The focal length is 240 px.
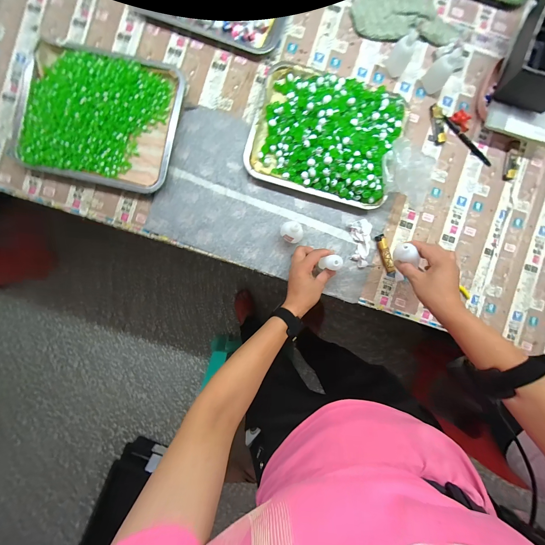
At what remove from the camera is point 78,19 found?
50.7 centimetres

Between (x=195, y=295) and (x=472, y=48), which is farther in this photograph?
(x=195, y=295)

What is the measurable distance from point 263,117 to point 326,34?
0.22 metres

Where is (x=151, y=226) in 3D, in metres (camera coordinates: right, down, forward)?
(-0.253, -0.095, 0.507)

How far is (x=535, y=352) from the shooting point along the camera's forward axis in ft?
1.65

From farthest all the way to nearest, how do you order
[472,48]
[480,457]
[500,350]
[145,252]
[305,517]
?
[145,252]
[480,457]
[472,48]
[500,350]
[305,517]

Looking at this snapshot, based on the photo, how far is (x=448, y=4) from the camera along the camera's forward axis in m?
0.51

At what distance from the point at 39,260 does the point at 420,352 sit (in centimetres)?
190.2

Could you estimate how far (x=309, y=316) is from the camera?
1143mm

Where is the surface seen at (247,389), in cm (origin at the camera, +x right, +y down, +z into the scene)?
(-3.7, 16.6, 34.2)

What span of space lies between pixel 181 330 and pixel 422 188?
1126 millimetres

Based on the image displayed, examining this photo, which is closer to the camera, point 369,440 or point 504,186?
point 369,440

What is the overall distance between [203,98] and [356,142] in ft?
1.07

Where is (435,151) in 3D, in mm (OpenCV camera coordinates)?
(340, -252, 511)

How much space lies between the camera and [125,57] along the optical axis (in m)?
0.49

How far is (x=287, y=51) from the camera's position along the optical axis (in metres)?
0.51

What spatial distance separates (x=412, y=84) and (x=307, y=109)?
0.801 ft

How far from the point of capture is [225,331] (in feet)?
3.87

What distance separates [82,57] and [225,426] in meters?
0.71

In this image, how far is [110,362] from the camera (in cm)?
122.9

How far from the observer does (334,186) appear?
47.9 cm

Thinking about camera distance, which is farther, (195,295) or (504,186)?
(195,295)

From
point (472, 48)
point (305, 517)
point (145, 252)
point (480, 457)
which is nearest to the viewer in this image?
point (305, 517)
